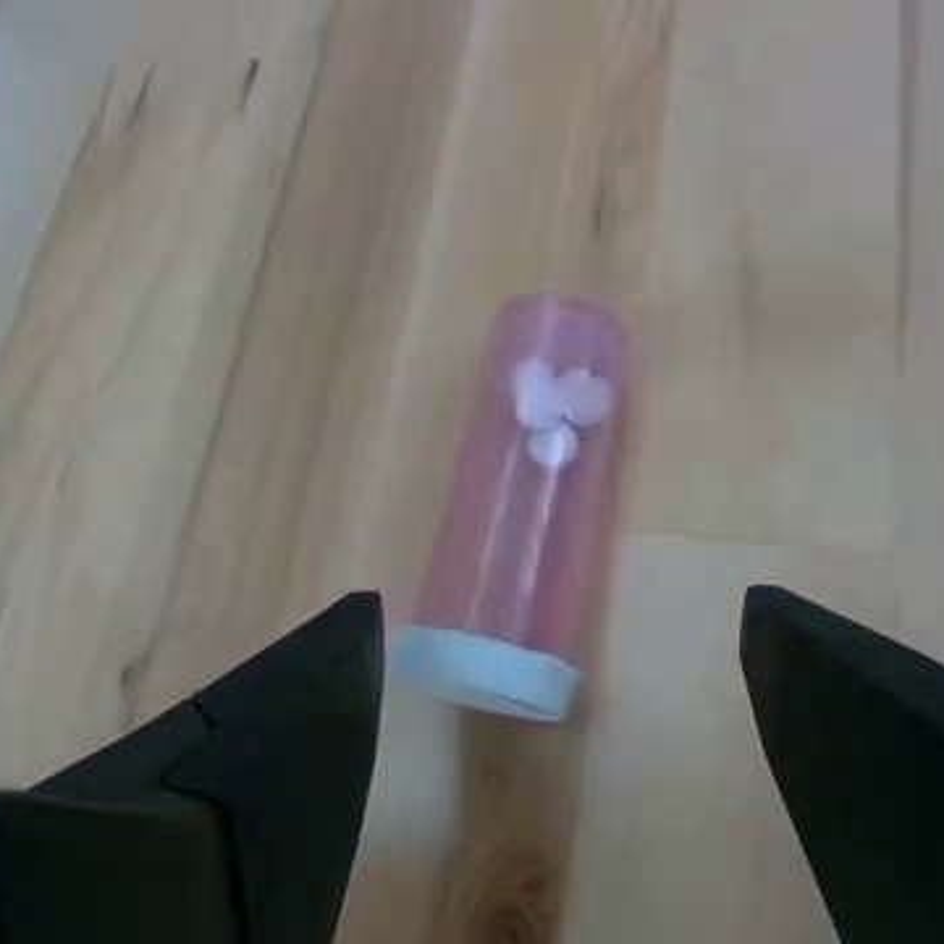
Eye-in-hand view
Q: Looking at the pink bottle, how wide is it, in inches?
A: 1.1
